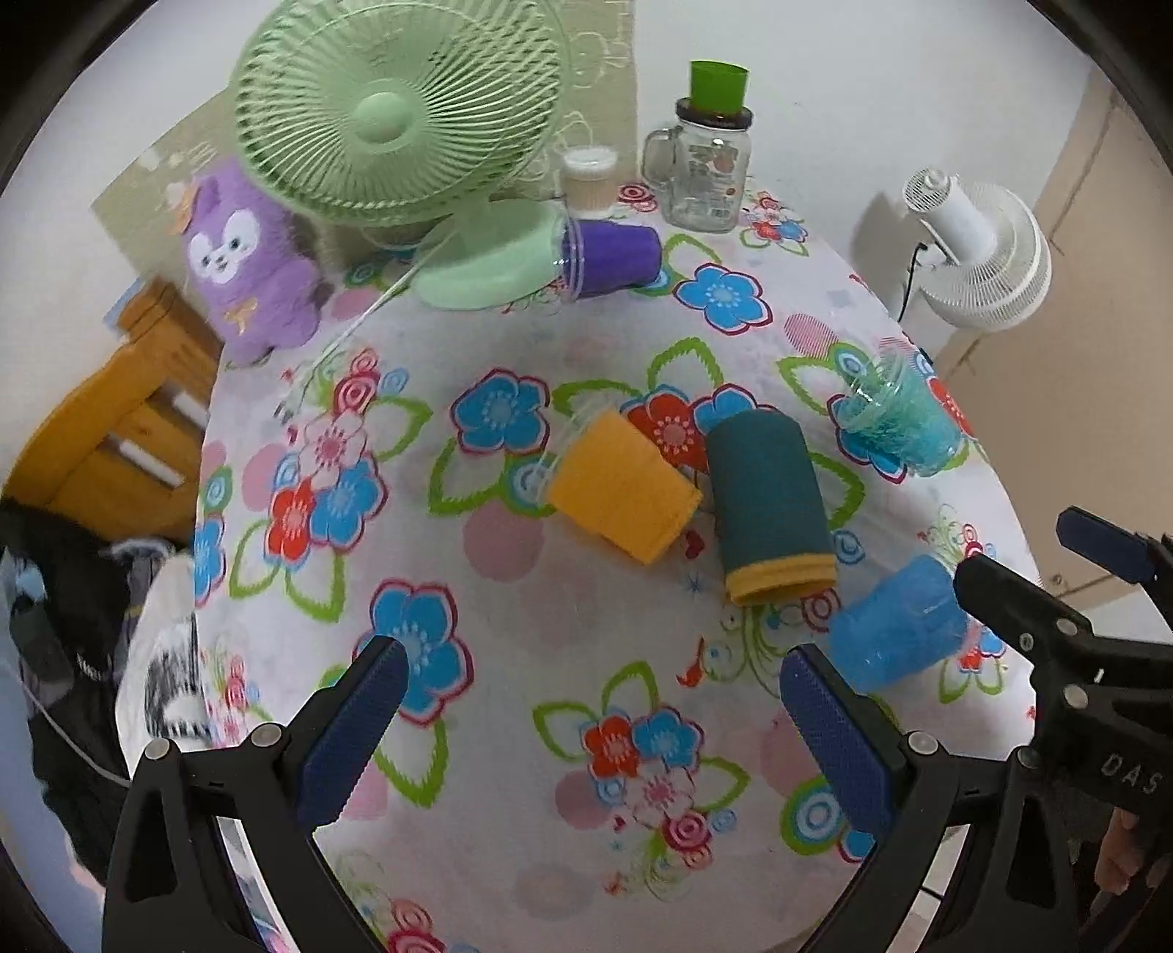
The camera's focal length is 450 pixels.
Depth-wise, of the turquoise cup located at 895,411 and the purple cup located at 613,257, the nearer is the turquoise cup.
Depth-wise, of the orange cup located at 624,495 and the purple plush toy, the nearer is the orange cup.
A string stretched from the orange cup located at 624,495 to the turquoise cup located at 895,411 would measure 8 inches.
The estimated width of the orange cup located at 624,495 is 3 inches.
